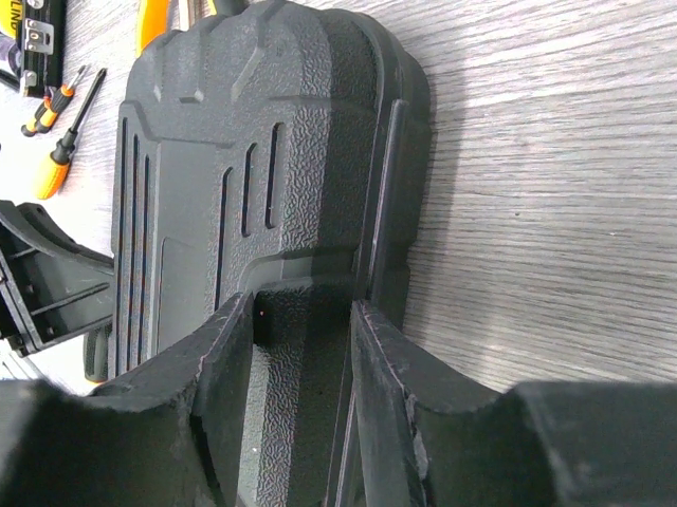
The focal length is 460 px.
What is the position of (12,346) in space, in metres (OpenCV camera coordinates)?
(-0.198, 0.057, 0.264)

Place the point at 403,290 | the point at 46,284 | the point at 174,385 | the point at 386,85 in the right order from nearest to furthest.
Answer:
the point at 174,385 → the point at 386,85 → the point at 403,290 → the point at 46,284

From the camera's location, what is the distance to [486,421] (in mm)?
45

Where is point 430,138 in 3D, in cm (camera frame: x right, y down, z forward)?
(3.2, -4.0, 16.3)

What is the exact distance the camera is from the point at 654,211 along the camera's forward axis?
0.130 meters

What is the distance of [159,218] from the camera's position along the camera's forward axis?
0.595 ft

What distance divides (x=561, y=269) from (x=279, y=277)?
3.47 inches

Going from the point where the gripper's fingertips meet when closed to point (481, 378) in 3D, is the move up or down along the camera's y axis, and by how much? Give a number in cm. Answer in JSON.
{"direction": "down", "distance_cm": 2.8}

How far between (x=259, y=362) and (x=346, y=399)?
32mm

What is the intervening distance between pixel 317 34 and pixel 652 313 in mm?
122

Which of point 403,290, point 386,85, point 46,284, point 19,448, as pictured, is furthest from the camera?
point 46,284

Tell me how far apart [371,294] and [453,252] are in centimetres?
4.2

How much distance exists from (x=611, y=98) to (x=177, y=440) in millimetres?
143

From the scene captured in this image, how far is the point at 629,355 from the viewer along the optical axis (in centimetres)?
13.6

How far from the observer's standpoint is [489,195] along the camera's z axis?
0.162 m

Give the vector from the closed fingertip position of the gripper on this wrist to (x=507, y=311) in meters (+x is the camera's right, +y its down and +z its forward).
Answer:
(0.069, 0.002, 0.010)

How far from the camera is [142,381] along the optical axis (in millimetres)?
76

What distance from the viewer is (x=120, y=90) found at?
0.364 meters

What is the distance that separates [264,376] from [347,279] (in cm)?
4.0

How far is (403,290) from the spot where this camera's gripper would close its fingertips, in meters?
0.040

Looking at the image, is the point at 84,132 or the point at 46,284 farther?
the point at 84,132

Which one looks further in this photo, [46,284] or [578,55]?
[46,284]

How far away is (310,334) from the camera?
5.42 inches

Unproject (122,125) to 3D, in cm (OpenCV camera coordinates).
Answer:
(-9.6, -5.7, 19.8)

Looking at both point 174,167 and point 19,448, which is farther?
point 174,167

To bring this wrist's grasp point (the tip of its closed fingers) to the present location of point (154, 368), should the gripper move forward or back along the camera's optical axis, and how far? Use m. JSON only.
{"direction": "back", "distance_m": 0.065}

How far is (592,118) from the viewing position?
13.9 centimetres
